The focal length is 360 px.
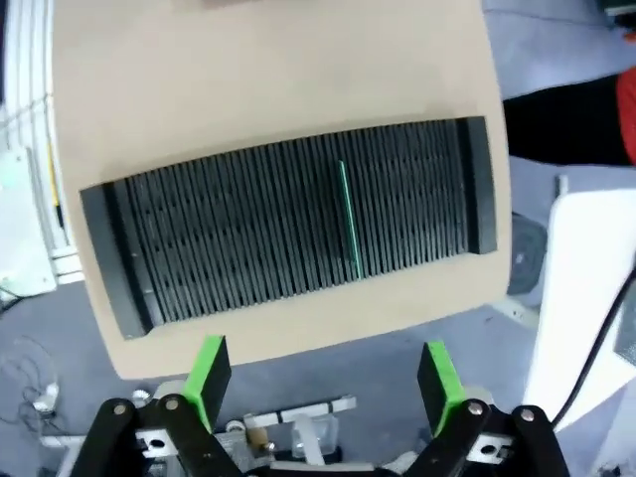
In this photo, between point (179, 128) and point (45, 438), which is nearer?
point (179, 128)

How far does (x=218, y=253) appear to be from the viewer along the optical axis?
1.261 ft

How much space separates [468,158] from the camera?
41.0 cm

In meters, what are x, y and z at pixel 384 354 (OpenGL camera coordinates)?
(0.301, -0.478, -1.536)

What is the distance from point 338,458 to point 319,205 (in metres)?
1.650

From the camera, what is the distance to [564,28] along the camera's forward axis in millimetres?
1368

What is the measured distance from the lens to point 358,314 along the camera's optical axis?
461 mm

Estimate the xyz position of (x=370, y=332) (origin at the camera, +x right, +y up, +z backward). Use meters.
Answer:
(0.072, -0.115, -0.471)

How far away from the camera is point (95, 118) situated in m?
0.340

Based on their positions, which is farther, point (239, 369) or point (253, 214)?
point (239, 369)

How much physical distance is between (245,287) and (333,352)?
1.156m

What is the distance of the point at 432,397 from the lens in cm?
11.1

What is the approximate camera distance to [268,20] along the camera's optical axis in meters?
0.358

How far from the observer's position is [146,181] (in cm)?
35.0

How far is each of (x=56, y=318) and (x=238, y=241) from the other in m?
1.316

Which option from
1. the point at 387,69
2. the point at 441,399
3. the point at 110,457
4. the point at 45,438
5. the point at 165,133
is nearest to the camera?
the point at 110,457

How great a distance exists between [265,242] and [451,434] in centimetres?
33.2

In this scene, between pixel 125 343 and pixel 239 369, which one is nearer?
pixel 125 343

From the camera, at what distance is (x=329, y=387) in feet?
4.971

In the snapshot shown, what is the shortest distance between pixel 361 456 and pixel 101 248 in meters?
1.802

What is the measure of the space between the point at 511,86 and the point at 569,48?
2.072 ft

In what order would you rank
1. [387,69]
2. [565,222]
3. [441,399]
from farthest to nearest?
[565,222], [387,69], [441,399]

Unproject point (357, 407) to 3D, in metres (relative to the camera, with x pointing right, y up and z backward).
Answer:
(0.191, -0.763, -1.577)
